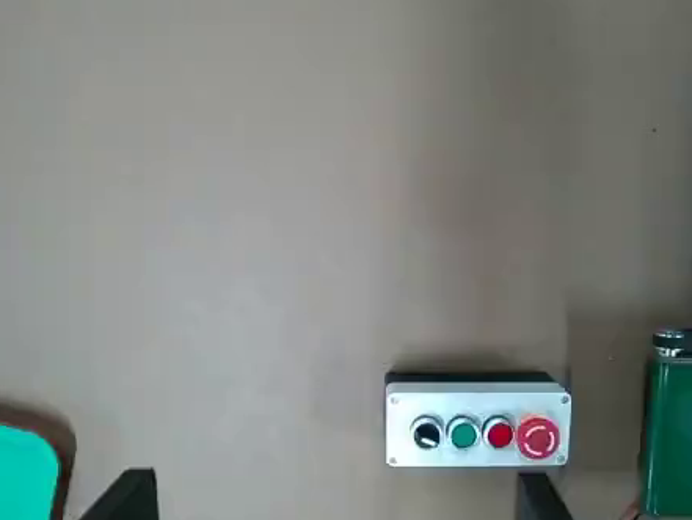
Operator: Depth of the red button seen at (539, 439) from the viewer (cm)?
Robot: around 55 cm
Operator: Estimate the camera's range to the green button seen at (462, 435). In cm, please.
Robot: around 55 cm
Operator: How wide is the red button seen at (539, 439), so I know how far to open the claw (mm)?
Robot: around 37 mm
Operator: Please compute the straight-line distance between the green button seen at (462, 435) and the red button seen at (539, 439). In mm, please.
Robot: around 69 mm
